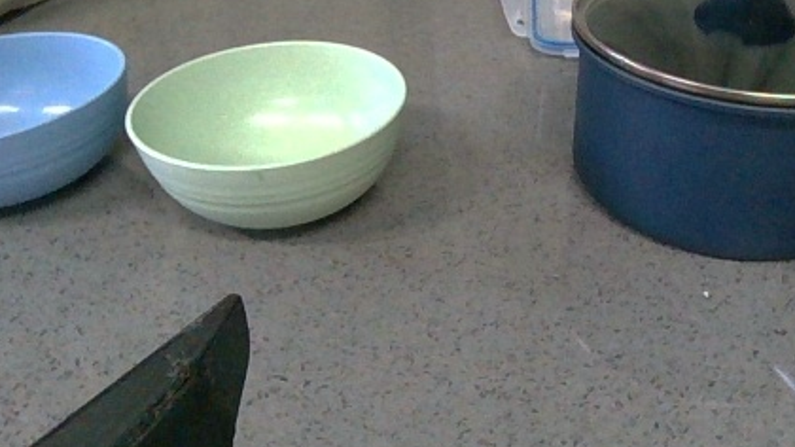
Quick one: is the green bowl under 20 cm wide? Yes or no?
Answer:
Yes
